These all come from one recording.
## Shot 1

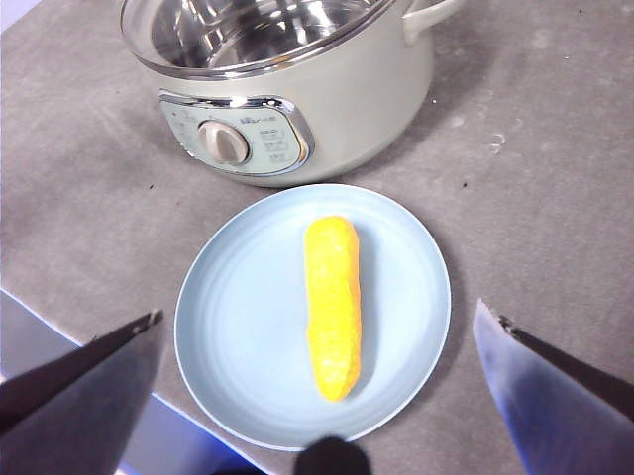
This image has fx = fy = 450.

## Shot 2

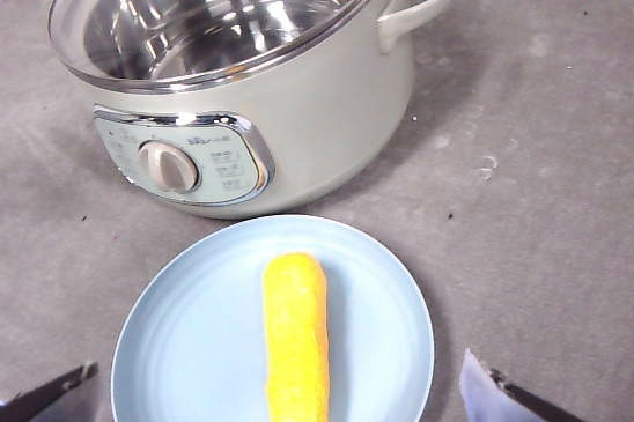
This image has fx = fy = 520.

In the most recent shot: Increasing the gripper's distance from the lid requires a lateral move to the right.
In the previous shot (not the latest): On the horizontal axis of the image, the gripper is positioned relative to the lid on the right.
